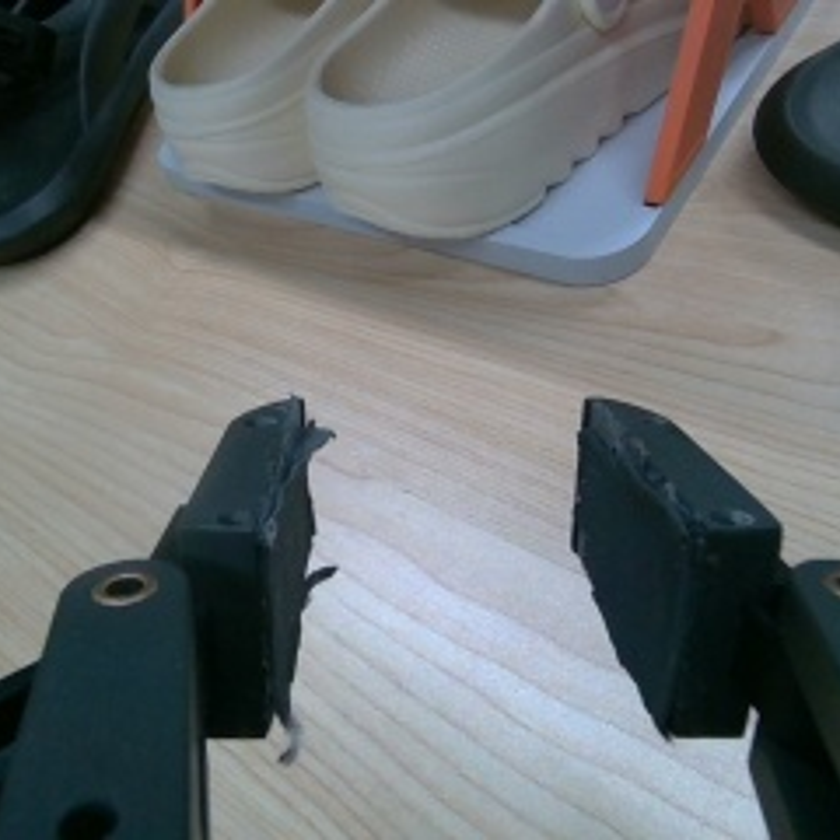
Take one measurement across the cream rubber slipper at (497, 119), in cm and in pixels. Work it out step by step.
Real span ~ 11.3 cm
Opposite edges: (309, 119), (621, 119)
Apparent span = 621 - 309 = 312 px
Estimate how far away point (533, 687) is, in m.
0.181
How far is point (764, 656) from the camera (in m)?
0.073
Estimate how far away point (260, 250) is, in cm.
31.6
